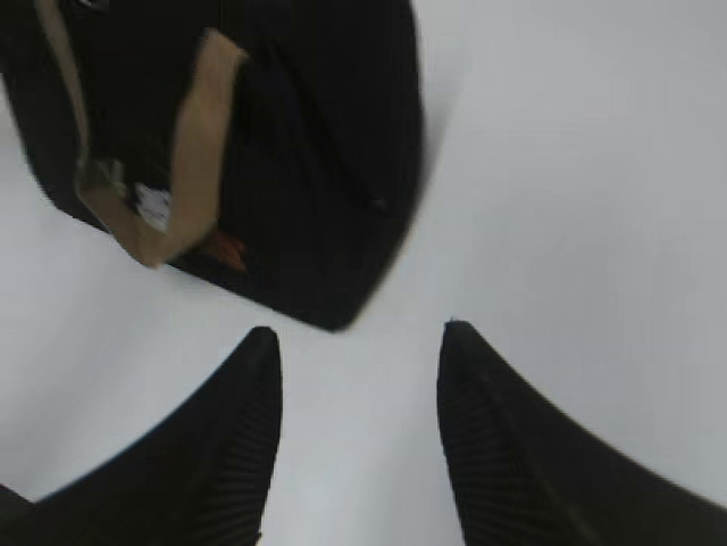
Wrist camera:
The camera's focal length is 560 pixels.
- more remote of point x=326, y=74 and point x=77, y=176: Point x=77, y=176
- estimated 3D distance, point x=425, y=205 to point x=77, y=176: 23.7 cm
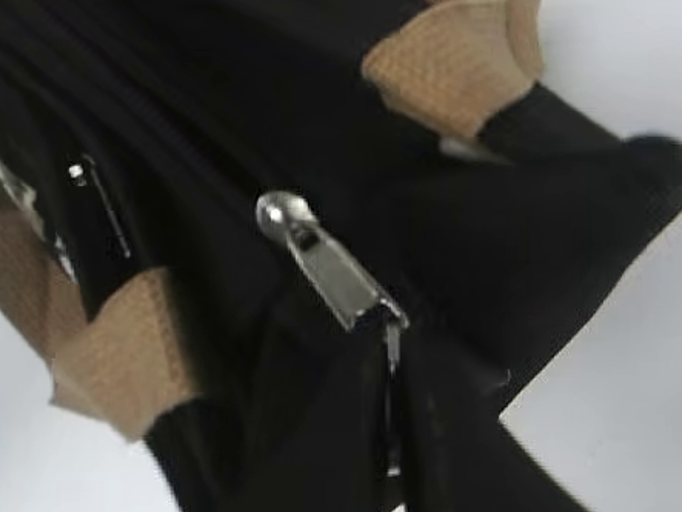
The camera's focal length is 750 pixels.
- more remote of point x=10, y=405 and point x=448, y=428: Point x=10, y=405
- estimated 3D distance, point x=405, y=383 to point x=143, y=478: 25.6 cm
